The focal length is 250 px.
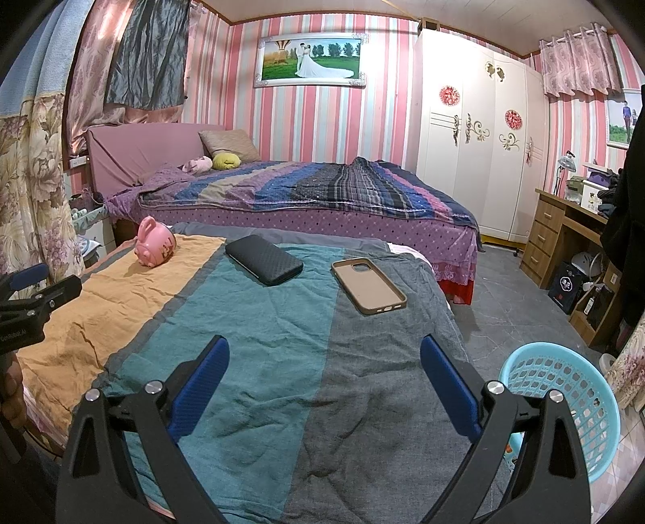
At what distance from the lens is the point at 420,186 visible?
144.7cm

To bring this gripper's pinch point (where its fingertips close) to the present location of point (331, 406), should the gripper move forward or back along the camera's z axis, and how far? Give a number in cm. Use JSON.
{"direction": "forward", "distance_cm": 6.8}

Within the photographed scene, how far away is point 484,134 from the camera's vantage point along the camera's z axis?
176.6 cm

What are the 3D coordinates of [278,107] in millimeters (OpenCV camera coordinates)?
(-535, -1877, 2500)

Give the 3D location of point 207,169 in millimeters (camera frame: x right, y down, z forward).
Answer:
(-920, -755, 1729)

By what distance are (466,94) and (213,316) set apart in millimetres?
2611

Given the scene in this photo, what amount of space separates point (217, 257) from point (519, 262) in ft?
8.162

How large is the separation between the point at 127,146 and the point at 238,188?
1204 millimetres

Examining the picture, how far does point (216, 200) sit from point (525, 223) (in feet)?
9.375

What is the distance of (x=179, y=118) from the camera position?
184.1cm

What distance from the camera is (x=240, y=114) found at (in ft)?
8.448

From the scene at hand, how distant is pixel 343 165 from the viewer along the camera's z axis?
7.739 ft

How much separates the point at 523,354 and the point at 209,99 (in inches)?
131.78

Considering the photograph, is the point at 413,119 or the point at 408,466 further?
the point at 413,119

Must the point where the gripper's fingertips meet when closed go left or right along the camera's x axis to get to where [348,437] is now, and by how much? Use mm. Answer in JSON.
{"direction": "right", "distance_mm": 21}

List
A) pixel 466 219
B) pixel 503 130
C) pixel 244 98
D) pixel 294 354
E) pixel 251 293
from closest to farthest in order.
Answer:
pixel 294 354, pixel 251 293, pixel 466 219, pixel 503 130, pixel 244 98

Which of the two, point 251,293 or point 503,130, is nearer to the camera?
point 251,293

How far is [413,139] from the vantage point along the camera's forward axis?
89.06 inches

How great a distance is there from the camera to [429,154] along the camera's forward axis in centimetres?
197.4

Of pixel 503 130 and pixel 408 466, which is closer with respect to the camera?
pixel 408 466

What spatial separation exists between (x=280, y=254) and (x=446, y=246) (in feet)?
2.462

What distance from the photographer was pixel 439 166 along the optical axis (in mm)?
2001

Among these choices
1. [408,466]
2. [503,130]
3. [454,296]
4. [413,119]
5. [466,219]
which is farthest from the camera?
[413,119]

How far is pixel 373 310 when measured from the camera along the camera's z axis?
32.4cm

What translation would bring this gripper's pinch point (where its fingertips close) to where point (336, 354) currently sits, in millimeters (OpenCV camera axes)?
(13, 65, 136)

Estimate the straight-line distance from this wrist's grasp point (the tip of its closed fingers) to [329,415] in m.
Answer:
0.114

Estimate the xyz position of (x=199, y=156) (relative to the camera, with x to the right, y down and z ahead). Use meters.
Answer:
(-1.279, -1.118, 2.173)
